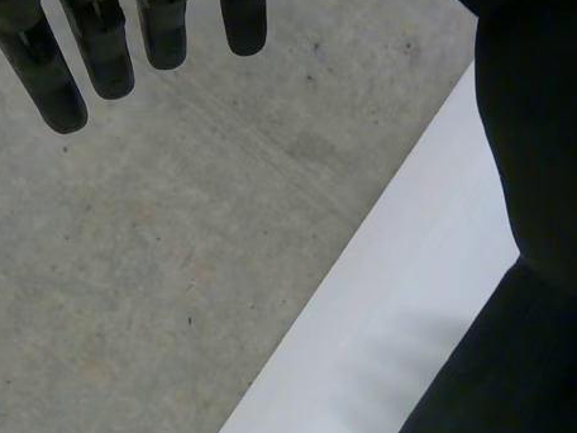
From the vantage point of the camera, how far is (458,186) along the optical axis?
0.43 metres

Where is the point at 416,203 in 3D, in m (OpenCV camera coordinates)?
(0.122, -0.012, 0.484)

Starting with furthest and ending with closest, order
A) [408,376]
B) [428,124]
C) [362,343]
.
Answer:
[428,124]
[362,343]
[408,376]

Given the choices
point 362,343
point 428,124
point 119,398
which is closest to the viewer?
point 362,343

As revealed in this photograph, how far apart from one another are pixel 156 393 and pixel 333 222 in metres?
0.28

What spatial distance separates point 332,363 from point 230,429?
178 millimetres

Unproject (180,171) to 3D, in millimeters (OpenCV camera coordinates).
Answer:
(-121, -50, 550)

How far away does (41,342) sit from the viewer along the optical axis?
0.50m

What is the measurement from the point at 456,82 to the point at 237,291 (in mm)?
377

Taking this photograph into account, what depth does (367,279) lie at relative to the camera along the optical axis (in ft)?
1.52

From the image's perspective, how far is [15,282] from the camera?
1.639 ft

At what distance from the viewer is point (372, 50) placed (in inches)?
24.29

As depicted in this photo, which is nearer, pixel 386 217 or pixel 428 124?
pixel 386 217

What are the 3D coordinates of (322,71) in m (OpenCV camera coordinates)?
(0.039, -0.171, 0.599)

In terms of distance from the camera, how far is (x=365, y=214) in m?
0.60

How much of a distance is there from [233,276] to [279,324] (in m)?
0.08

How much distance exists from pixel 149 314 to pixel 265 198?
18.4cm

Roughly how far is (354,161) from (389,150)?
0.05 m

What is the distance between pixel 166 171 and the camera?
1.792 ft

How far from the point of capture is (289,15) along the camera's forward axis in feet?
1.94

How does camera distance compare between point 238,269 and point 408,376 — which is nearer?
point 408,376

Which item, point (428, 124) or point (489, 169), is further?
point (428, 124)

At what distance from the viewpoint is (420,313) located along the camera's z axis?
341 mm
